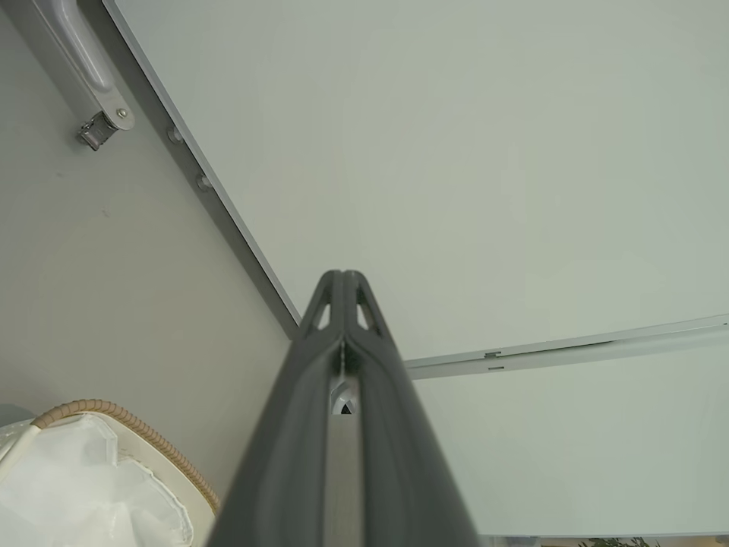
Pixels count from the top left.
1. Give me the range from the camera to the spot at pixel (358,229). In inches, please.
around 26.6 in
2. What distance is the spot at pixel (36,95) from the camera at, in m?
around 0.424 m
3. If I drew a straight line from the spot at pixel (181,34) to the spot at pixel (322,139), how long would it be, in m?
around 0.252 m
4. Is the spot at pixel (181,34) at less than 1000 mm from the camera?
yep
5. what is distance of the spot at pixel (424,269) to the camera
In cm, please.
around 71.9 cm
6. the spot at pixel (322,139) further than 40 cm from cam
yep
